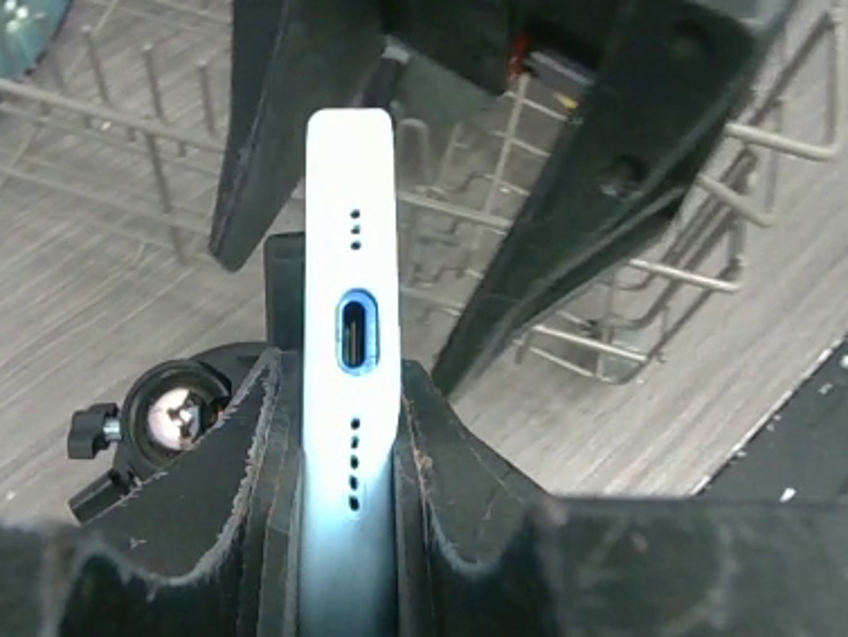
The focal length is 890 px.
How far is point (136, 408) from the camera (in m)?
0.192
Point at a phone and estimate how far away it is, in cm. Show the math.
Location: (352, 250)
Edges: (304, 383), (398, 384)
Apparent span = √((398 - 304)² + (384 - 383)²) = 94 px
True span ≈ 1.2 cm
Distance = focal length · true span / apparent span = 890 · 1.2 / 94 = 11.4 cm
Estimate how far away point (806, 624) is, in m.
0.031
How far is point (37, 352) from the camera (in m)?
0.457
